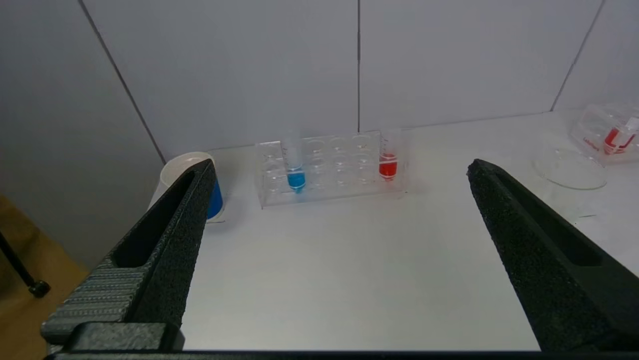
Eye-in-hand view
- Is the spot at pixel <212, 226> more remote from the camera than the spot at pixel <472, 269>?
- Yes
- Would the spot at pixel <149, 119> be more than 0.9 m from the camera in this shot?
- No
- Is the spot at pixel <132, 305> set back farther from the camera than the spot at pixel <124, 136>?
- No
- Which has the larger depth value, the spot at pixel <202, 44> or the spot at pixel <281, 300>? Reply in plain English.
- Out of the spot at pixel <202, 44> and the spot at pixel <281, 300>, the one further from the camera is the spot at pixel <202, 44>.
